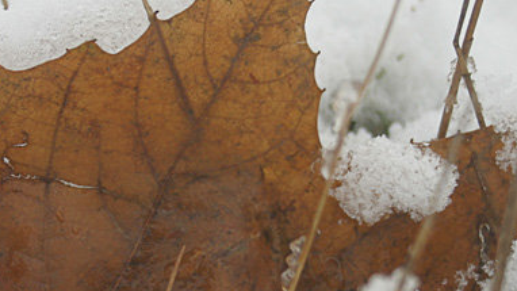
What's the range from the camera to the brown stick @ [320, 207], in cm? Approx. 15.5 cm
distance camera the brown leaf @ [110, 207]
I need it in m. Approx. 0.180 m
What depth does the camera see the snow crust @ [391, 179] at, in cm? Approx. 19.4 cm
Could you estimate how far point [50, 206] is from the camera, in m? Approx. 0.178 m
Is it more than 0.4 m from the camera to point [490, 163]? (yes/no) No
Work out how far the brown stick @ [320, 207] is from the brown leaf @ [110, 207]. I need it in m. Approx. 0.051 m
